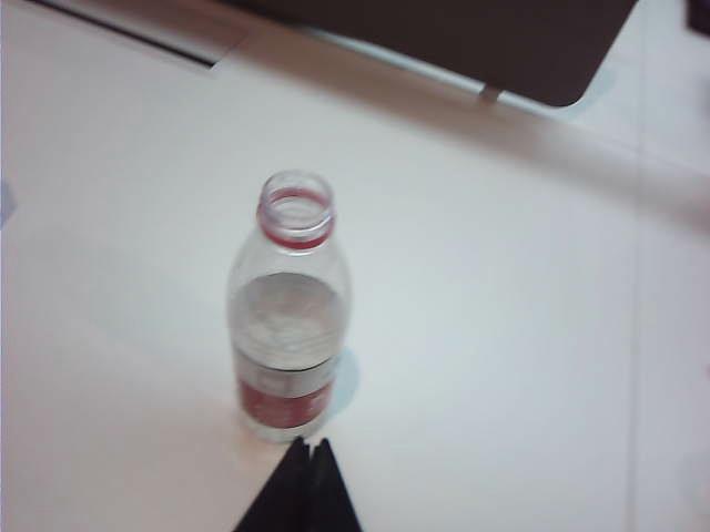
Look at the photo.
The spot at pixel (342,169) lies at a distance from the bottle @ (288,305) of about 32 cm.
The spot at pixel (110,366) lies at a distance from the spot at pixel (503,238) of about 37 cm.
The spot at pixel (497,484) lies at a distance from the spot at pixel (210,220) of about 33 cm.
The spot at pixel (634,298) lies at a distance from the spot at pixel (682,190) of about 21 cm.
